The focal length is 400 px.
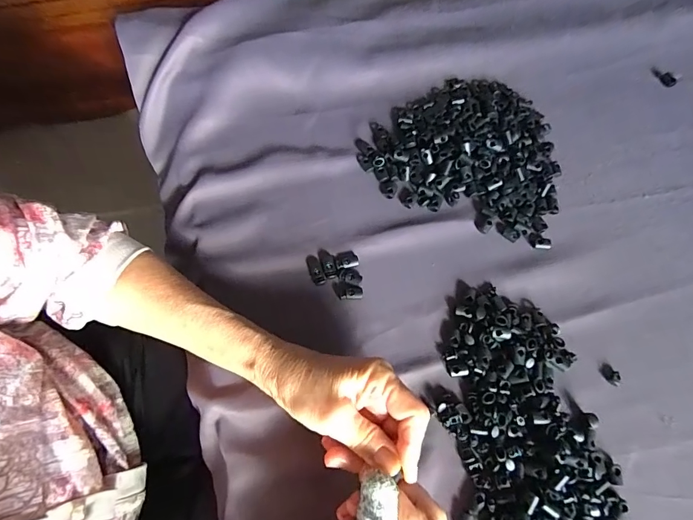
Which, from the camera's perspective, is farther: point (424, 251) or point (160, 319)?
point (424, 251)

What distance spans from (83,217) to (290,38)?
0.278 metres

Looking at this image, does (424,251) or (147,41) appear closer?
(424,251)

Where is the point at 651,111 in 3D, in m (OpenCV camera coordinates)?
(0.329, -0.160, 0.430)

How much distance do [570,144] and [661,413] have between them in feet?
0.844

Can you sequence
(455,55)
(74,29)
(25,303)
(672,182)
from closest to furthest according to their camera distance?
(25,303) < (672,182) < (455,55) < (74,29)

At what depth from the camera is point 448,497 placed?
293 mm

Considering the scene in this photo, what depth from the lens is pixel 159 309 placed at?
298 mm

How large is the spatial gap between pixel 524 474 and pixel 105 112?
1268 mm

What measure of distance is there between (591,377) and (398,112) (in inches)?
12.03

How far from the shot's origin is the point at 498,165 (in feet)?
1.274

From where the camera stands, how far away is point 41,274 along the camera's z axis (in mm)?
290

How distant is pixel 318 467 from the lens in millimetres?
287

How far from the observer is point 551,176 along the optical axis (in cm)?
38.9

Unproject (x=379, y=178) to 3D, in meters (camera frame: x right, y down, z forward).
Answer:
(0.032, -0.080, 0.387)

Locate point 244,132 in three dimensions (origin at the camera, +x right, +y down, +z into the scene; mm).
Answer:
(-104, -131, 410)

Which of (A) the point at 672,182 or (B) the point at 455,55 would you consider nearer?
(A) the point at 672,182

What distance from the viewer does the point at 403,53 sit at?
0.444 m

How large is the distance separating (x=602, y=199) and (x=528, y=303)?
0.447ft

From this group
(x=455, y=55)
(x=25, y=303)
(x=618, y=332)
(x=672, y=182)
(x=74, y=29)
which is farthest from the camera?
(x=74, y=29)

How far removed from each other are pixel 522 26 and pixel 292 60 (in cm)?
26.7

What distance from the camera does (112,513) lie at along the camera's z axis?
296 mm

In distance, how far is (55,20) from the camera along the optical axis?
2.807 ft
